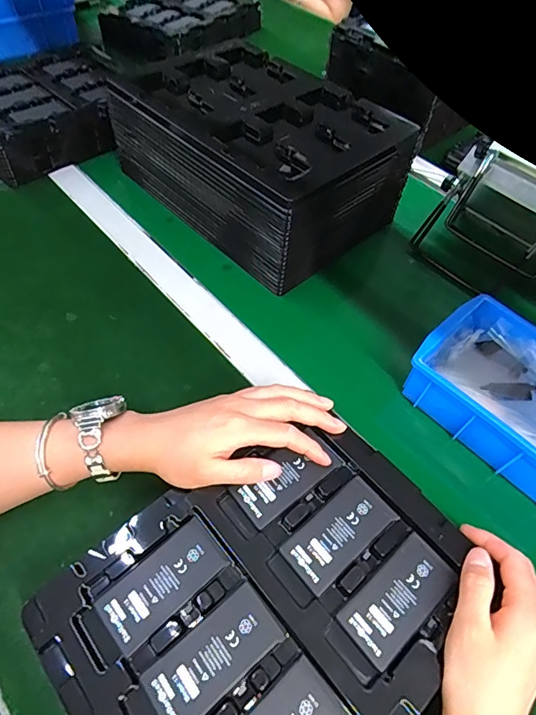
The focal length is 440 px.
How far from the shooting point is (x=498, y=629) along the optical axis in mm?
282

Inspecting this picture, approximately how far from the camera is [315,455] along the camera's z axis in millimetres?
360

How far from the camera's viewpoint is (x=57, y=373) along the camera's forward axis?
44.9 centimetres

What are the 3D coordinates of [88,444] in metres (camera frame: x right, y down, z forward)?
(-0.143, 0.069, 0.351)

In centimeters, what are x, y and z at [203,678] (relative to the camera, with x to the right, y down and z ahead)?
(-4.1, 20.6, 28.2)

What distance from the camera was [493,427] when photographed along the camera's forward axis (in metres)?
0.391

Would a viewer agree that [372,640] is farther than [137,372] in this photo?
No

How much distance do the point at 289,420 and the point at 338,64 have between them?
666 mm

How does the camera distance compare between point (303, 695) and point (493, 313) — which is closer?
point (303, 695)

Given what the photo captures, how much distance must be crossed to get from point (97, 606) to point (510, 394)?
415mm

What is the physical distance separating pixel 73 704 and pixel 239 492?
0.165 m

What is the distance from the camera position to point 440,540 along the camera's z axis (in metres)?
0.334

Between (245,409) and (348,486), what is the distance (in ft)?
0.345

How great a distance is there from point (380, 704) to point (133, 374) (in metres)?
0.342

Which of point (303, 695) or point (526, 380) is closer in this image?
point (303, 695)

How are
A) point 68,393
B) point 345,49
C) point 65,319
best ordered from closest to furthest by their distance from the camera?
1. point 68,393
2. point 65,319
3. point 345,49

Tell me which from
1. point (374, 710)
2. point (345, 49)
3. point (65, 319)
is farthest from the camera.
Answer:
point (345, 49)

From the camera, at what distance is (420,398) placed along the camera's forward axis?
1.425ft

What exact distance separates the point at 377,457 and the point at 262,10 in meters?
1.032

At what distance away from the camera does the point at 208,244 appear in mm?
565

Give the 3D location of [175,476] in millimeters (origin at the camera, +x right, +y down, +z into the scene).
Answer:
(-73, 93, 344)

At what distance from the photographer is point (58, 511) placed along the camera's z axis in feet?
1.215

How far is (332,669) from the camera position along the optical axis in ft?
0.948
